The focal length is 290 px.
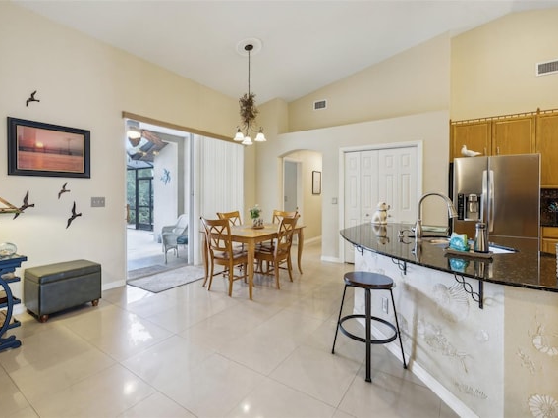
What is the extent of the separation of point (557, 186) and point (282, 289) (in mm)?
3874

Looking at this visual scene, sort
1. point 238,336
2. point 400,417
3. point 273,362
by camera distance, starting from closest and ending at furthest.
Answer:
point 400,417, point 273,362, point 238,336

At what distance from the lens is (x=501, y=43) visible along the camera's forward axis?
4.41 meters

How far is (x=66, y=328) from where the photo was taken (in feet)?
8.67

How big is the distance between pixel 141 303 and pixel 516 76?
6.04 meters

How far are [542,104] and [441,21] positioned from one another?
6.11ft

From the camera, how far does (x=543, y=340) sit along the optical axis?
139 cm

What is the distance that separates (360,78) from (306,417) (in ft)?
17.6

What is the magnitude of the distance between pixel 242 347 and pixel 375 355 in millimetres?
1087

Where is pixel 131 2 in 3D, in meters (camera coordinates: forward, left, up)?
(2.93, 1.54, 2.15)

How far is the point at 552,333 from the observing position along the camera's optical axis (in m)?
1.38

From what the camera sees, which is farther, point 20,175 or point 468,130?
point 468,130

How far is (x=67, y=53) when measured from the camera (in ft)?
10.5

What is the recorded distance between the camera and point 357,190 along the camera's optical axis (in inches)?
204

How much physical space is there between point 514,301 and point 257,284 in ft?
10.1

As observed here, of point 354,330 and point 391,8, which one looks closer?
point 354,330

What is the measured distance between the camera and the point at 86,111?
3.40m

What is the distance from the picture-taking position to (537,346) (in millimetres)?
1409

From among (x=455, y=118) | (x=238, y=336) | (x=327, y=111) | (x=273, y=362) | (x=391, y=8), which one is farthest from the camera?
(x=327, y=111)

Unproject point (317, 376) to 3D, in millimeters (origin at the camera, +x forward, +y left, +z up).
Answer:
(2035, -270, -1184)

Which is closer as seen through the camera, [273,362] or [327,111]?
[273,362]

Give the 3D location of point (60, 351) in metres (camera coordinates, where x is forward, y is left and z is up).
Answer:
(2.26, 1.77, -1.16)

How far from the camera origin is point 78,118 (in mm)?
3325
